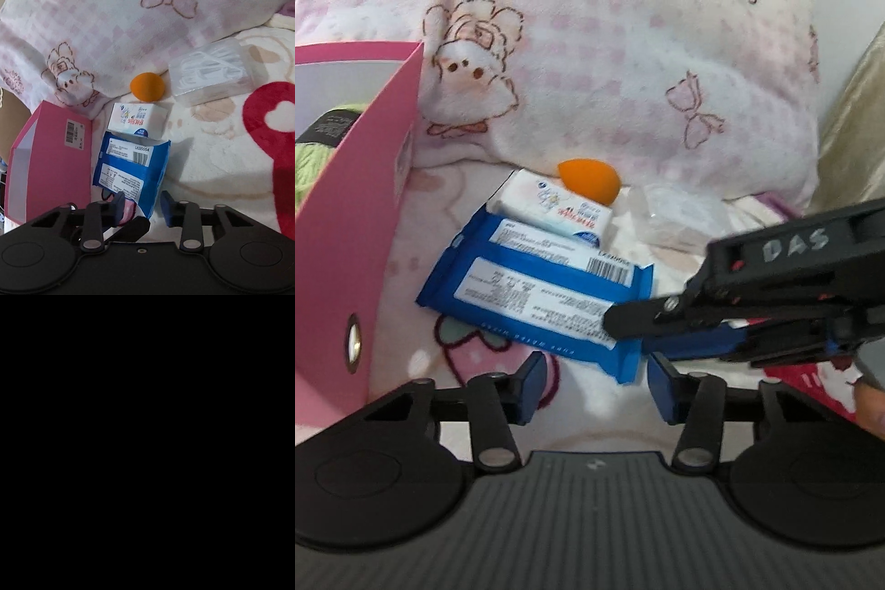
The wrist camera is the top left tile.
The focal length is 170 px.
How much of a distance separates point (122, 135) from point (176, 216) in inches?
6.14

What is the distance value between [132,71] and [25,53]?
8.76 inches

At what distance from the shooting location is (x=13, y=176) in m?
0.357

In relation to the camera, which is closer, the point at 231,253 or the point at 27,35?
the point at 231,253

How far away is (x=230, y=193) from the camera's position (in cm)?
13.3

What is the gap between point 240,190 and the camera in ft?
0.419

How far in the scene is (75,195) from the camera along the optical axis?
23.6 cm

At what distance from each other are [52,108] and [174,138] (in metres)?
0.199

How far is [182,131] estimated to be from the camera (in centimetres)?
18.4

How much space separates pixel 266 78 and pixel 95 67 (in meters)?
0.227

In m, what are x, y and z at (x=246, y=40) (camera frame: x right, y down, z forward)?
(0.121, -0.133, 0.151)

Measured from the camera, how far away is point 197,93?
6.45 inches

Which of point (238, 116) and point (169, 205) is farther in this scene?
point (238, 116)

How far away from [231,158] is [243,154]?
0.013 metres

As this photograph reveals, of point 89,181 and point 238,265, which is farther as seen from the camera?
point 89,181

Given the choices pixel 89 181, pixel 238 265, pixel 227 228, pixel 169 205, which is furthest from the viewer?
pixel 89 181

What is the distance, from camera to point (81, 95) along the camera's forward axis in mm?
268

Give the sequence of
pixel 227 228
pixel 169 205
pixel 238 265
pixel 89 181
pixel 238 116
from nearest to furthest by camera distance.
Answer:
pixel 238 265
pixel 227 228
pixel 169 205
pixel 238 116
pixel 89 181

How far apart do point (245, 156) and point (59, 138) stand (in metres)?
0.250

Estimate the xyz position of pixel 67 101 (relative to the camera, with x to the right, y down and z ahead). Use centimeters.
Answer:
(-14.1, -8.4, 27.2)

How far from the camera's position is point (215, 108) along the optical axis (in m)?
0.165

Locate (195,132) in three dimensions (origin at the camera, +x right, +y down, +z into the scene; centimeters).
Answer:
(5.1, -1.6, 17.3)

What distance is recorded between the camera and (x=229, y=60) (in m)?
0.140
